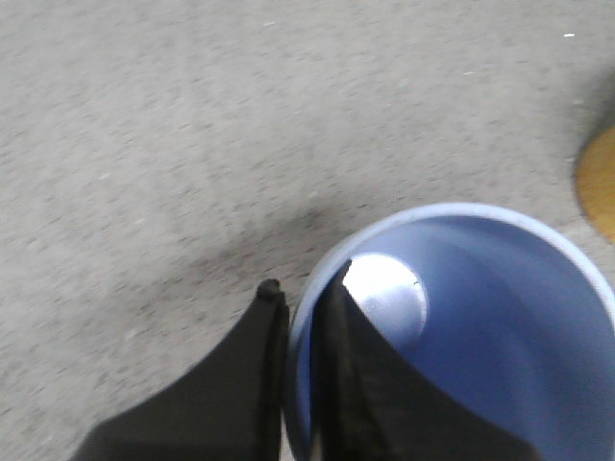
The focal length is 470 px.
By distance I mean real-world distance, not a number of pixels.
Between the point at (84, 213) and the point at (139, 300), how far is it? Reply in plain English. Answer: A straight line from the point at (139, 300) to the point at (84, 213) would be 6.1 cm long.
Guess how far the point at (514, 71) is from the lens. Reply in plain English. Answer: The camera sees the point at (514, 71) at a depth of 30.6 cm.
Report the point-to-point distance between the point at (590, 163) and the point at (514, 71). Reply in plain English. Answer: The segment joining the point at (590, 163) and the point at (514, 71) has a length of 7.6 cm.
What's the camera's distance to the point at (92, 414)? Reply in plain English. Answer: The depth of the point at (92, 414) is 24.6 cm.
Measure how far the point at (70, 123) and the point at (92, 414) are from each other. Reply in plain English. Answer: The real-world distance between the point at (70, 123) and the point at (92, 414) is approximately 16.7 cm.
